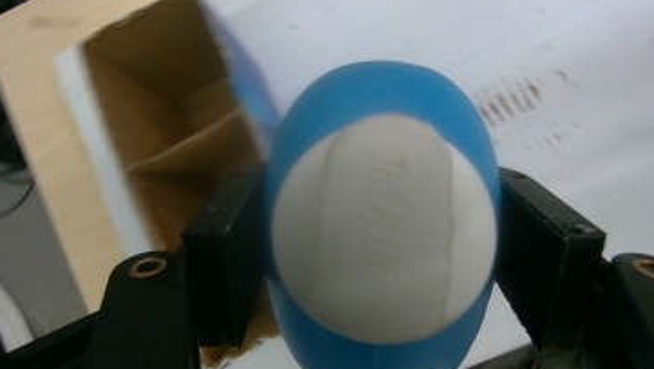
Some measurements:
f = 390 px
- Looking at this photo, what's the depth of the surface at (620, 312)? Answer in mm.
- 65 millimetres
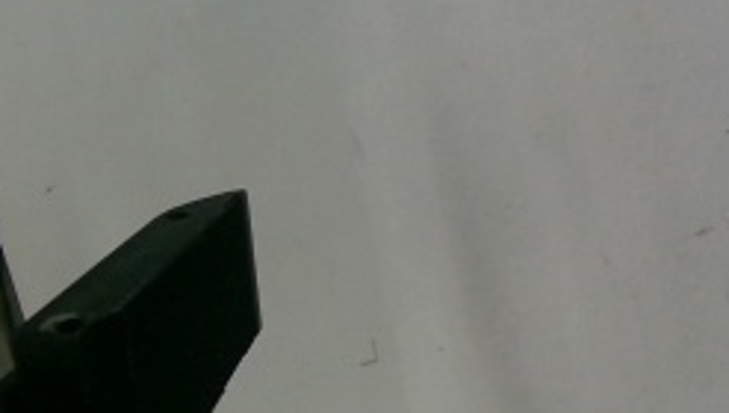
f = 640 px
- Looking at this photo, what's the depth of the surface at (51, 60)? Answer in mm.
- 207 millimetres
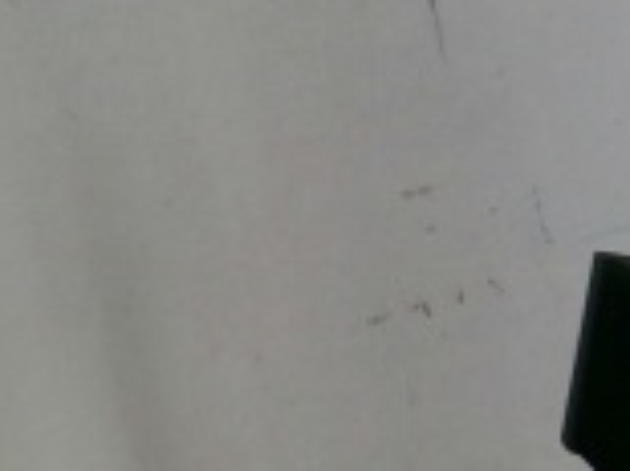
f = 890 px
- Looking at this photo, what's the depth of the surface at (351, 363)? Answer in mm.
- 217 millimetres
